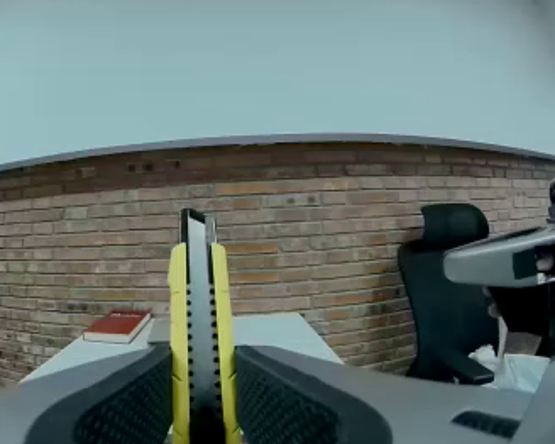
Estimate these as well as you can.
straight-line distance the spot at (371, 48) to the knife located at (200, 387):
126cm
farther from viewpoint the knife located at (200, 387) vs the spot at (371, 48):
the spot at (371, 48)
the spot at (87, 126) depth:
72cm
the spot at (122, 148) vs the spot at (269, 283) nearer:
the spot at (122, 148)
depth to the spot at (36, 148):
67cm
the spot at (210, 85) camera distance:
83cm
